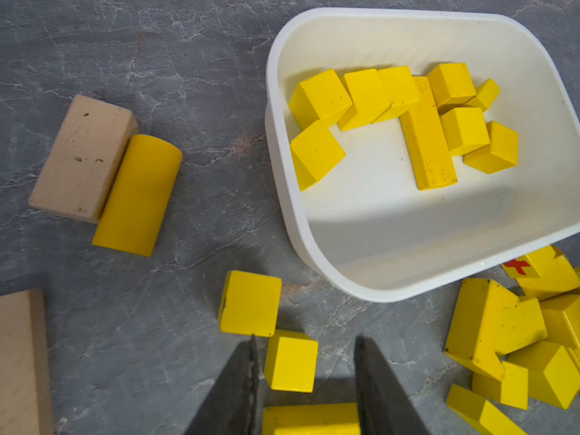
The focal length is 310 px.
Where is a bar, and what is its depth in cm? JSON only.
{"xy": [310, 430], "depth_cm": 16.2}
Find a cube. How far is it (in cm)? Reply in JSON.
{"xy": [292, 371], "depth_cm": 17.1}
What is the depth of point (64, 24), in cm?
19.9
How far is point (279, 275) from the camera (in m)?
0.206
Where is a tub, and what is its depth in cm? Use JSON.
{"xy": [427, 237], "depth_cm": 25.0}
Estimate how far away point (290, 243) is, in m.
0.213
